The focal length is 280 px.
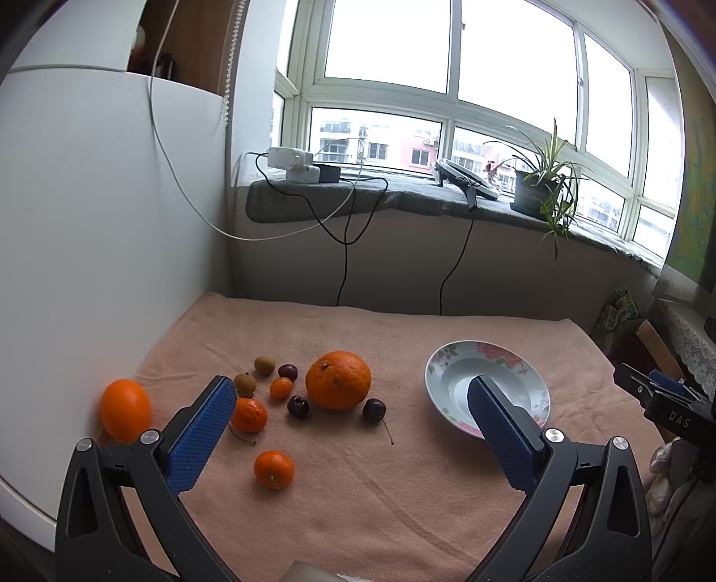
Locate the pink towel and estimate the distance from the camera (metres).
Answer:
[403, 484], 0.215 metres

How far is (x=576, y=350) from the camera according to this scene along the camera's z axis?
1.345 ft

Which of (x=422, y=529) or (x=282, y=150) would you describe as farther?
(x=282, y=150)

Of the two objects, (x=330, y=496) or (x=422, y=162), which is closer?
(x=330, y=496)

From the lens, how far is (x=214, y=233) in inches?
19.81

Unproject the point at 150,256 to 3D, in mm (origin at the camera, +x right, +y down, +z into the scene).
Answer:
(-281, -57, 303)

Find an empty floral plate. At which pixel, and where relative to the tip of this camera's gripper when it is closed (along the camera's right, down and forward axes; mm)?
(452, 358), offset (138, 50, 226)

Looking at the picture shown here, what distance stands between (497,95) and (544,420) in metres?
1.513

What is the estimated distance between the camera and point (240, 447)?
233 mm

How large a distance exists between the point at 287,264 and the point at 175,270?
0.261 m

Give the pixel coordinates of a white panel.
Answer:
(90, 224)

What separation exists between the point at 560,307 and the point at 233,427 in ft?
2.850

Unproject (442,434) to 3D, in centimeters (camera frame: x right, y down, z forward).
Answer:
(10.1, 15.3, 27.0)

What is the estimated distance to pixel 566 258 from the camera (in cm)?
58.6

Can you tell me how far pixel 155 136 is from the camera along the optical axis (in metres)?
0.252

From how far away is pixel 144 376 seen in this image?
0.910 ft

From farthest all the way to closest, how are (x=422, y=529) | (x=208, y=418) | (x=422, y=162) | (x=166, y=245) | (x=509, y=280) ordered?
(x=422, y=162)
(x=509, y=280)
(x=166, y=245)
(x=422, y=529)
(x=208, y=418)

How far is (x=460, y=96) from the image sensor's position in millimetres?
1016

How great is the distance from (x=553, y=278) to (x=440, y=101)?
3.168 feet

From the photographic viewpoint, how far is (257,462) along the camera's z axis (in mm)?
200

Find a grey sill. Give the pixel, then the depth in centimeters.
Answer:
(403,197), 53.0 centimeters
